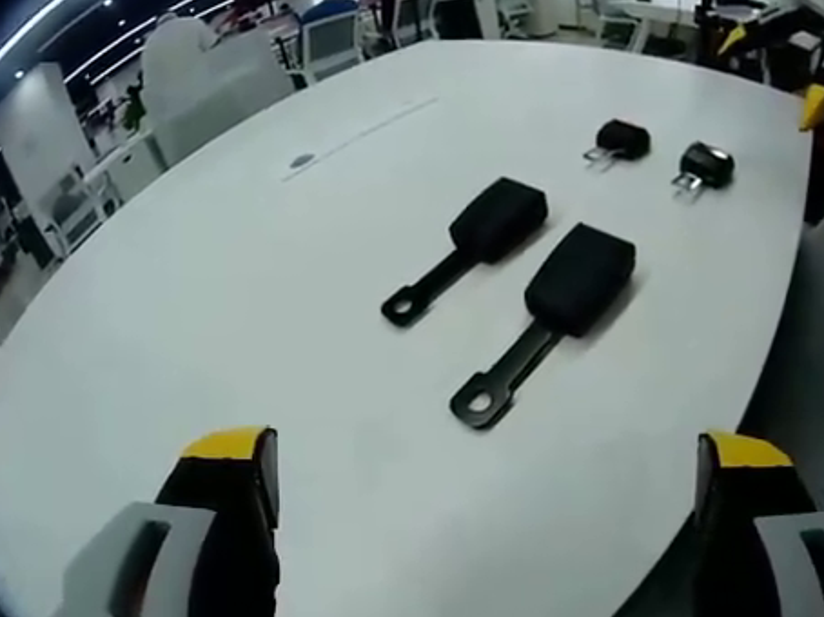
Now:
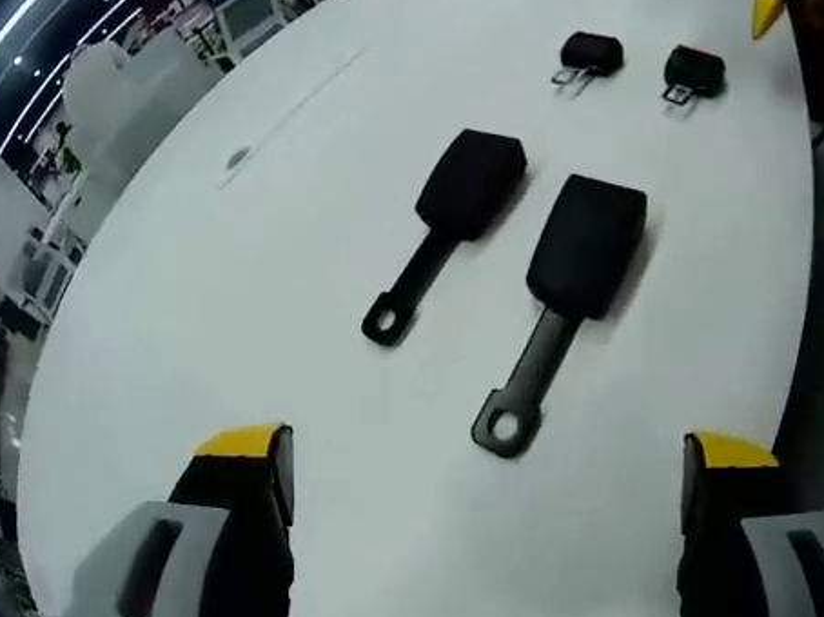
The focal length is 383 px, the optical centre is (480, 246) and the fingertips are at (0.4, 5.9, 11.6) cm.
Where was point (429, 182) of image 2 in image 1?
[464, 212]
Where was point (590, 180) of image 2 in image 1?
[592, 229]
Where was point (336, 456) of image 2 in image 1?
[327, 405]
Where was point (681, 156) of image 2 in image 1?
[680, 233]
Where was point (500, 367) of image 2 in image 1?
[487, 358]
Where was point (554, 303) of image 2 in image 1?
[543, 318]
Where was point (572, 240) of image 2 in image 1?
[568, 271]
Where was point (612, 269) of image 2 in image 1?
[596, 296]
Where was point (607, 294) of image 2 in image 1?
[589, 319]
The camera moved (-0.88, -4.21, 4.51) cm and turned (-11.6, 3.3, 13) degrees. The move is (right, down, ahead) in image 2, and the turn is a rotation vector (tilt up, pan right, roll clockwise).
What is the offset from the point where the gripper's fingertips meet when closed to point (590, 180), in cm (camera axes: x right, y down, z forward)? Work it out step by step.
Same point in image 1: (592, 229)
Lens distortion: small
Without the rotation = (592, 229) rotated by (11.6, -3.3, -13) degrees = (556, 128)
Shift in y = 128 - 180 = -52 px
Pixels from centre = 128 - 246 = -118 px
Depth = (focal length * move down - pixels from centre * move ahead) / shift = (383 * (-4.21) - (-118) * 4.51) / (-52) = (-1612.43 - (-532.18)) / (-52) = -1080.25 / (-52) = 20.8 cm
Right of the camera: about 6.2 cm
Down from the camera: about -3.7 cm
From the fingertips = (right, down, depth) - fingertips = (6.2, -3.7, 20.8) - (0.4, 5.9, 11.6) = (5.8, -9.6, 9.2) cm
Would closing now pinch that exact spot? no
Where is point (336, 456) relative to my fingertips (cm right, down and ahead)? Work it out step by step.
Same point in image 1: (327, 405)
Lens distortion: too large to triangulate
Estimated depth: about 18.3 cm
Right of the camera: about -8.2 cm
Down from the camera: about 11.9 cm
From the fingertips = (right, down, depth) - fingertips = (-8.2, 11.9, 18.3) - (0.4, 5.9, 11.6) = (-8.6, 6.0, 6.7) cm
Would closing now pinch that exact spot? no
